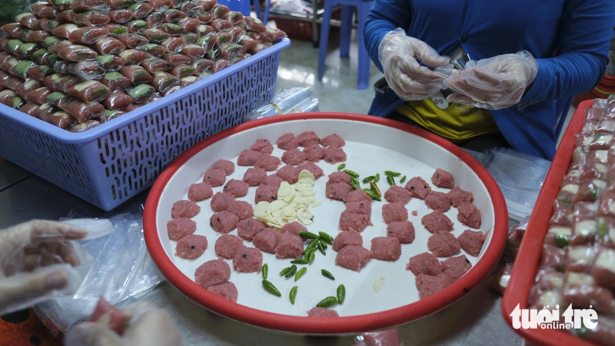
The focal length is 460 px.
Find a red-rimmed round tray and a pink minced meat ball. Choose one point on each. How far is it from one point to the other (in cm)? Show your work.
Red-rimmed round tray: at (313, 286), depth ≈ 60.3 cm
Pink minced meat ball: at (424, 264), depth ≈ 60.9 cm
Gap across the image ≈ 15.0 cm
Depth gap = 60.9 - 60.3 = 0.6 cm
Total distance = sqrt(gap across the image^2 + depth gap^2) = sqrt(15.0^2 + 0.6^2) = 15.0 cm
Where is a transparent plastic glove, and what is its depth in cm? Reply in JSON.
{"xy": [493, 81], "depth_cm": 68.2}
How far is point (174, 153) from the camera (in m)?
0.76
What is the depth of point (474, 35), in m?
0.79
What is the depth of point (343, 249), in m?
0.64
